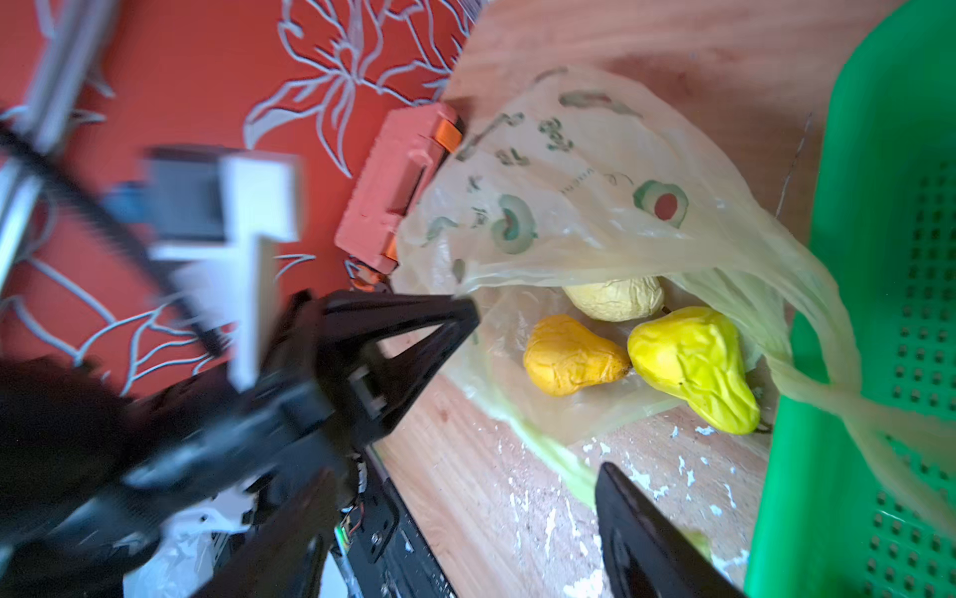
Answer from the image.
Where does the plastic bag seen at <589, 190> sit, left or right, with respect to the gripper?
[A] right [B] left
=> A
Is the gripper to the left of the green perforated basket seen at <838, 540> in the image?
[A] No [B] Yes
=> B
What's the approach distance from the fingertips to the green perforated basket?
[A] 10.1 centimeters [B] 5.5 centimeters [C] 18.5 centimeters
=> B
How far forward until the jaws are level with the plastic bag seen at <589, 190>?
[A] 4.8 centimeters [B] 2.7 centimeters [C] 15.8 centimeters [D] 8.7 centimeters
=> C
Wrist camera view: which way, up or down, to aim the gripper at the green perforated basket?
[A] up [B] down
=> B
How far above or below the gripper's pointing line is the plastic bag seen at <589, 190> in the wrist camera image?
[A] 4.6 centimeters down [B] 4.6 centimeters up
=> B
